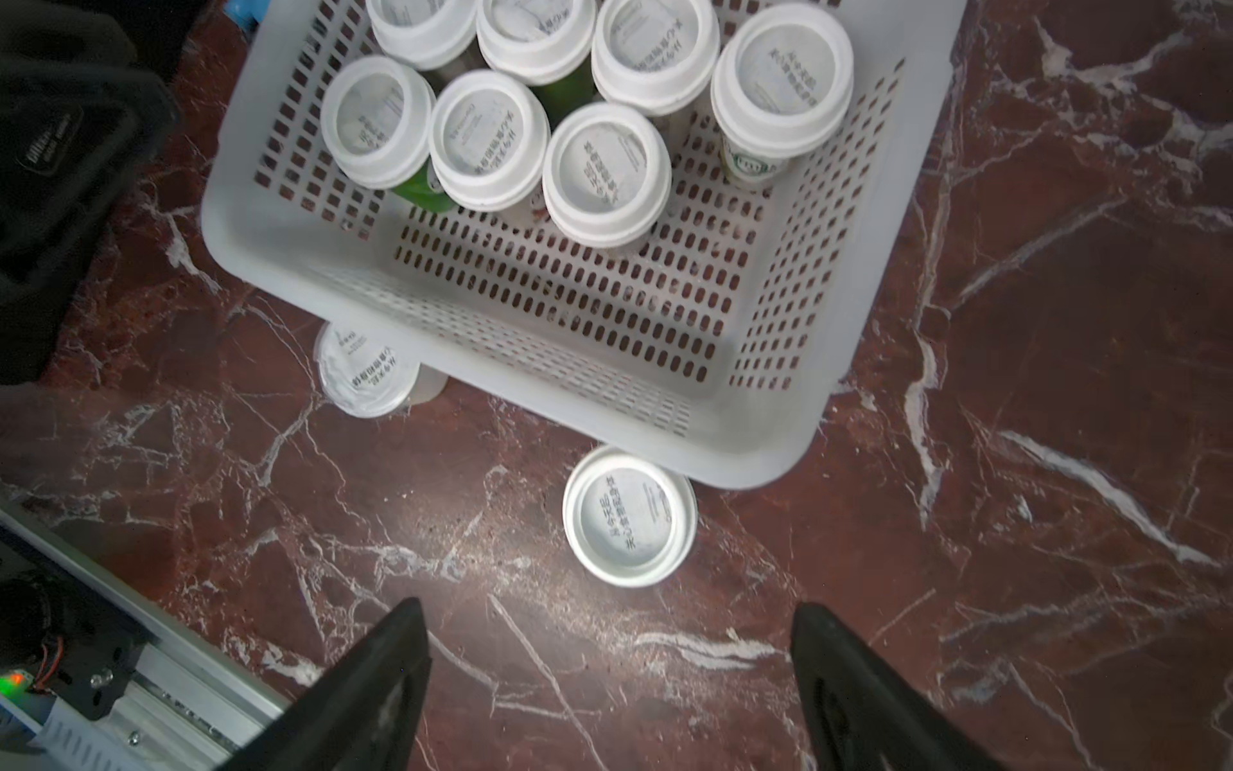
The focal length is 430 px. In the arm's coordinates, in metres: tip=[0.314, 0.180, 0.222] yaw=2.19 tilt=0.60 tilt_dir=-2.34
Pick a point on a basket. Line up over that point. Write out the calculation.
Basket: pixel (687, 349)
Spot straight below the gripper: (639, 513)
Offset right in the image ≈ 0.030 m
Offset up in the image ≈ 0.095 m
Image right, in the arm's axes = (cos(yaw), sin(yaw)) = (cos(2.19), sin(2.19)) = (-0.580, 0.814)
Image up, in the arm's axes = (-sin(yaw), cos(yaw)) = (-0.814, -0.580)
Move = offset right * image right + offset up * image up = 0.030 * (-0.580, 0.814) + 0.095 * (-0.814, -0.580) = (-0.095, -0.031) m
New position = tip + move = (0.314, 0.180) + (-0.095, -0.031) = (0.219, 0.149) m
Length of the move = sqrt((-0.095)^2 + (-0.031)^2) = 0.100 m
Lined up to begin with (within 0.02 m)? 0.100 >= 0.02, so no
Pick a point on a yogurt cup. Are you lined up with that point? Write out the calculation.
Yogurt cup: pixel (781, 84)
Spot straight below the gripper: (639, 513)
Offset right in the image ≈ 0.075 m
Offset up in the image ≈ 0.212 m
Image right, in the arm's axes = (cos(yaw), sin(yaw)) = (cos(2.19), sin(2.19)) = (-0.580, 0.814)
Image up, in the arm's axes = (-sin(yaw), cos(yaw)) = (-0.814, -0.580)
Move = offset right * image right + offset up * image up = 0.075 * (-0.580, 0.814) + 0.212 * (-0.814, -0.580) = (-0.216, -0.062) m
New position = tip + move = (0.314, 0.180) + (-0.216, -0.062) = (0.098, 0.118) m
Length of the move = sqrt((-0.216)^2 + (-0.062)^2) = 0.225 m
Lined up (within 0.02 m)? 0.225 >= 0.02, so no
